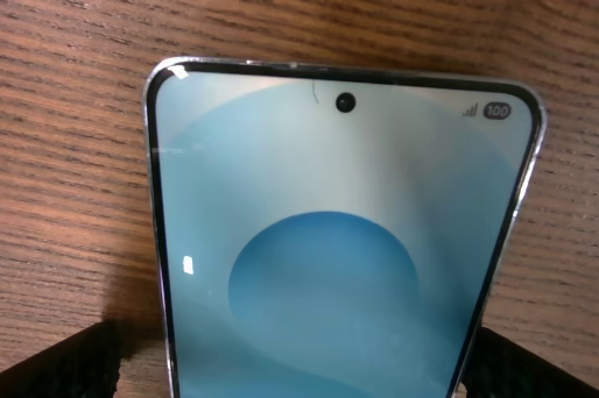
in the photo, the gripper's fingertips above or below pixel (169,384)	Above.
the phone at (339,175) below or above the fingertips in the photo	Above.
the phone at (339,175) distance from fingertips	48 millimetres.
